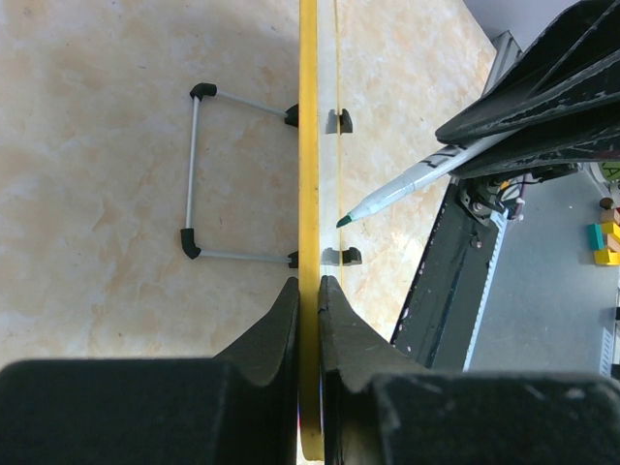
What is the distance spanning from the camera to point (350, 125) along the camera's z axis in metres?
0.449

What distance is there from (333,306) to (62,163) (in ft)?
0.900

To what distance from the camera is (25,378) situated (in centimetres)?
4.0

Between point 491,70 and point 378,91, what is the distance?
31.0cm

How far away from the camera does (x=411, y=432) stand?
37mm

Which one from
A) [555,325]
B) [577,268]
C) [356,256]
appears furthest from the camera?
[577,268]

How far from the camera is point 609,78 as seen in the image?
134mm

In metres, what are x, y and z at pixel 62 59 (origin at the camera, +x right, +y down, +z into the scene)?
(-0.189, -0.132, 0.317)

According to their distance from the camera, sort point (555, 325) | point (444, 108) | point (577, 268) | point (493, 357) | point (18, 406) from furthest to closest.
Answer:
point (577, 268) > point (555, 325) > point (444, 108) > point (493, 357) > point (18, 406)

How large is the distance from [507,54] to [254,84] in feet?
1.839

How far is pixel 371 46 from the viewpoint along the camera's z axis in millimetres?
534

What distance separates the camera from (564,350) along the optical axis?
26.62 inches

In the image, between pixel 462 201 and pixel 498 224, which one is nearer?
pixel 462 201

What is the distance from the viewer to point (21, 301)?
27.6cm

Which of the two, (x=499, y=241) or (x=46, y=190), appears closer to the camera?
(x=46, y=190)

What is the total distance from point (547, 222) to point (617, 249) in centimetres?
24.1

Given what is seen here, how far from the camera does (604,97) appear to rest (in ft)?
0.453

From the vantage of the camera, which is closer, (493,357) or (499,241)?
(493,357)

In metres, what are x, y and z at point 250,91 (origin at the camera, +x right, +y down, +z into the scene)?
(-0.059, -0.139, 0.412)

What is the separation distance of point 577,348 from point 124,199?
2.452ft

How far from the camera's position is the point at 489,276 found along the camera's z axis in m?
0.591

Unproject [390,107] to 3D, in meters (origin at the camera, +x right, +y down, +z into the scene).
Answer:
(0.104, -0.161, 0.536)

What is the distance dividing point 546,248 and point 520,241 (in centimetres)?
8.2
